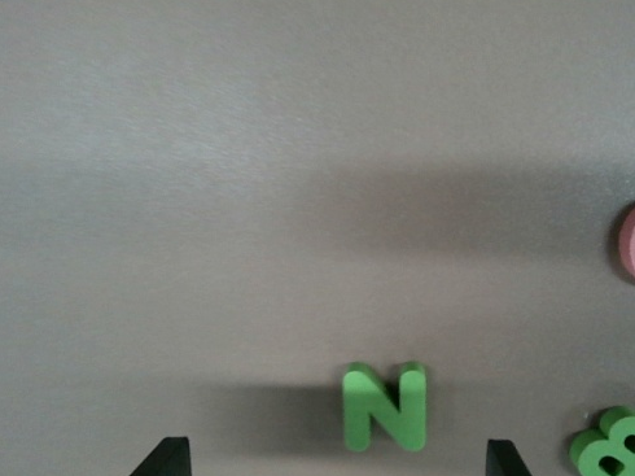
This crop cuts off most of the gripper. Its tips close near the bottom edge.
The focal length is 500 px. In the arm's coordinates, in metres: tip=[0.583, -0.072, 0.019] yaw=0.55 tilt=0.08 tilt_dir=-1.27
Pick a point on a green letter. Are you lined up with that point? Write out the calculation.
Green letter: at (367, 401)
Where the gripper would land: (342, 436)
Error right in the picture ≈ 0.010 m
Error up in the picture ≈ 0.014 m
Picture right, in the arm's axes = (cos(yaw), sin(yaw)) = (cos(0.55), sin(0.55)) = (0.853, 0.523)
Picture up, in the arm's axes = (-sin(yaw), cos(yaw)) = (-0.523, 0.853)
Move = error right × picture right + error up × picture up = 0.010 × (0.853, 0.523) + 0.014 × (-0.523, 0.853) = (0.001, 0.017) m
Goal = tip + move = (0.583, -0.072) + (0.001, 0.017) = (0.584, -0.055) m
Length of the move = √(0.001² + 0.017²) = 0.017 m
Lined up (within 0.02 m)? 0.017 < 0.02, so yes
